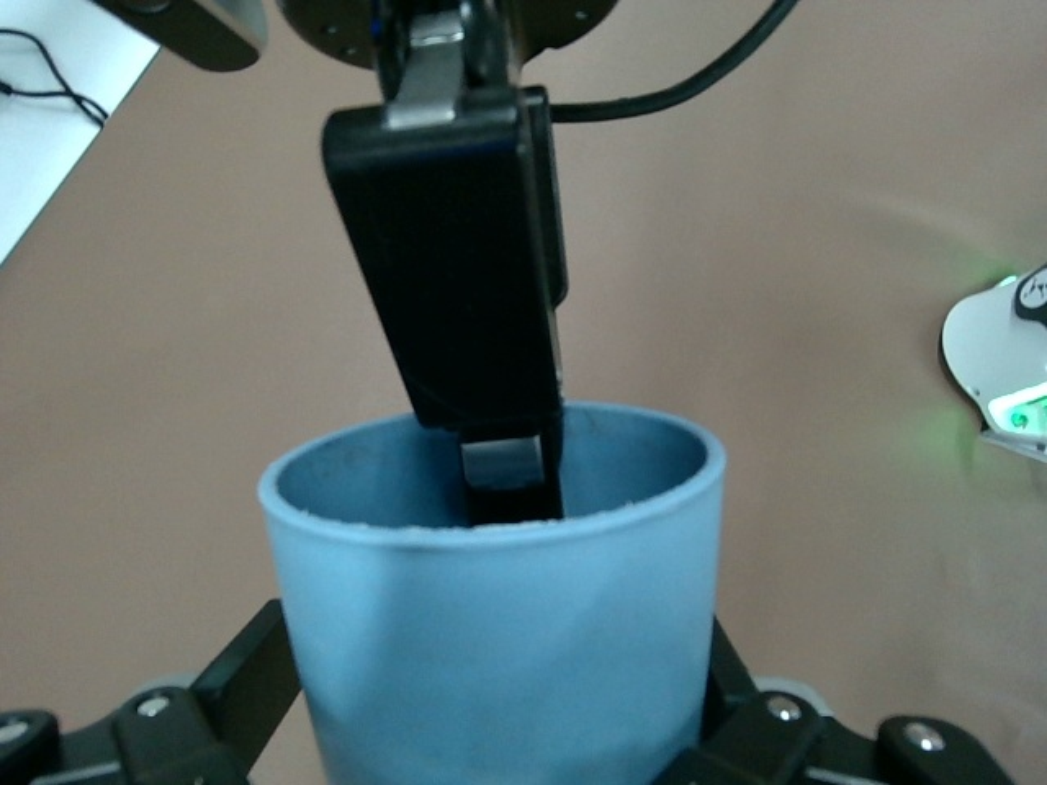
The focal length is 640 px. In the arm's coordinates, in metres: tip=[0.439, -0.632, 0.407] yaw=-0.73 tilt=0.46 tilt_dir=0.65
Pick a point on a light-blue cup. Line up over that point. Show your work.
Light-blue cup: pixel (514, 653)
Where the gripper would land: (488, 639)
Gap right in the image ≈ 0.002 m
Gap up in the image ≈ -0.002 m
Image right, in the arm's axes = (cos(yaw), sin(yaw)) = (cos(-0.73), sin(-0.73)) = (0.745, -0.667)
Image up, in the arm's axes = (-sin(yaw), cos(yaw)) = (0.667, 0.745)
Move = gap right · image right + gap up · image up = 0.002 · (0.745, -0.667) + (-0.002) · (0.667, 0.745) = (0.000, -0.003) m
Target = tip + move = (0.439, -0.632) + (0.000, -0.003) = (0.439, -0.635) m
Distance to move = √(0.000² + (-0.003)²) = 0.003 m
Lined up already (within 0.02 m)? 0.003 < 0.02, so yes
